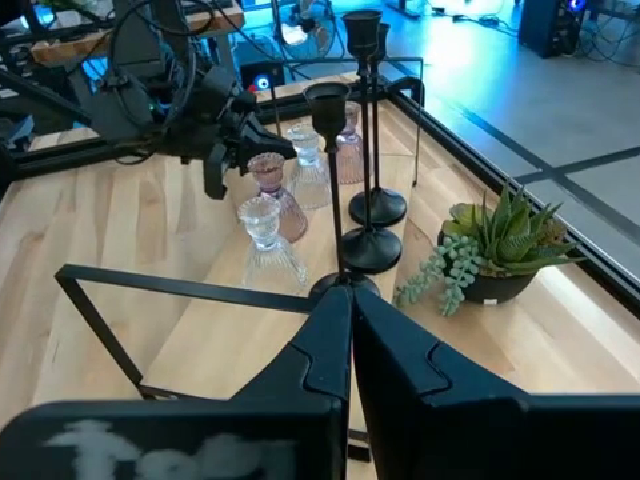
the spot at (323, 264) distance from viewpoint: 45.9 cm
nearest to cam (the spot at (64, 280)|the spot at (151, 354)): the spot at (64, 280)
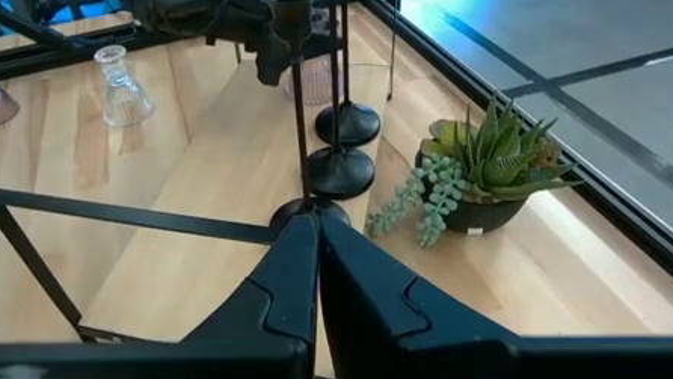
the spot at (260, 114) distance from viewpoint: 54.8 cm
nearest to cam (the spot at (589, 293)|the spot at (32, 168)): the spot at (589, 293)
